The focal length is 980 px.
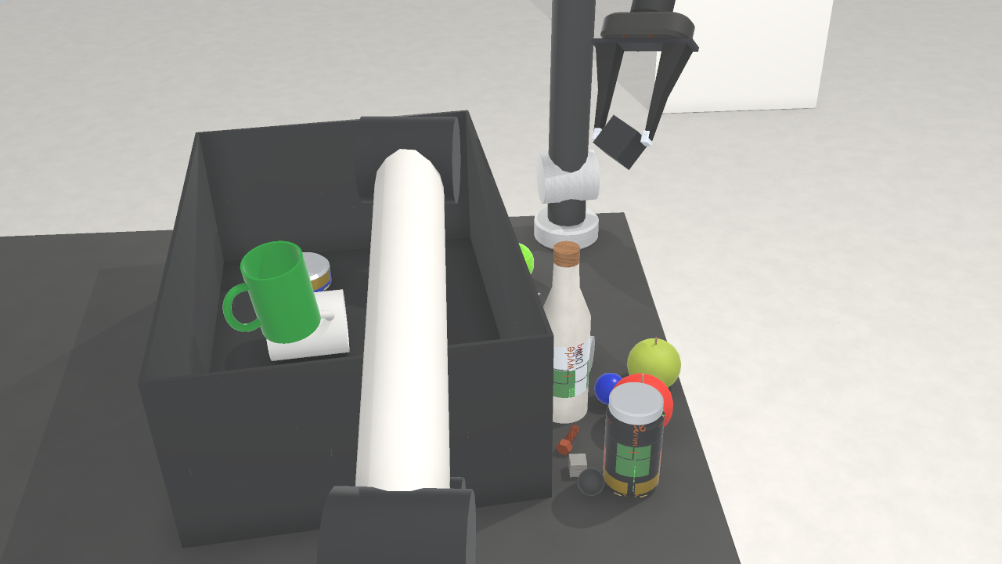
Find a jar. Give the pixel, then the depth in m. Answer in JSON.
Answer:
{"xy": [633, 439], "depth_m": 1.034}

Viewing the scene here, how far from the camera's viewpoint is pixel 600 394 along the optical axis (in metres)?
1.206

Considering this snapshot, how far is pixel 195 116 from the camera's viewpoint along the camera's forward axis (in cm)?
378.8

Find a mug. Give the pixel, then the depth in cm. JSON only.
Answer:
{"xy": [277, 296], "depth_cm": 114.1}

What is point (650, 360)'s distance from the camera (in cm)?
121.0

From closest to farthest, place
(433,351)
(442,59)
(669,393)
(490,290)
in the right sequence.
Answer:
(433,351) < (669,393) < (490,290) < (442,59)

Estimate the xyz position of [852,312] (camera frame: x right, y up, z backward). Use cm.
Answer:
(92.6, -7.9, -257.1)

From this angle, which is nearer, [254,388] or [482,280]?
[254,388]

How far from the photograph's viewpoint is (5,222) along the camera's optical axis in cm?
307.4

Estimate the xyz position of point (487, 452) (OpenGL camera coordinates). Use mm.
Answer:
(-15, -181, -1038)

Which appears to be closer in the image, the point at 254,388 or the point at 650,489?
the point at 254,388

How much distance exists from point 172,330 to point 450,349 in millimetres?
337

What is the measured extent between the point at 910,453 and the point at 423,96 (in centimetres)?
243.7

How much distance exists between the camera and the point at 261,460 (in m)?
0.992

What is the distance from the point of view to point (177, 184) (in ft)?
10.775

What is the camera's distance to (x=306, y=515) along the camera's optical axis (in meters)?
1.041

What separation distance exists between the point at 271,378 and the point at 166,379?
0.097 metres

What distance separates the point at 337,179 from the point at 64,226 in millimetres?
1909

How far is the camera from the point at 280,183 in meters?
1.479
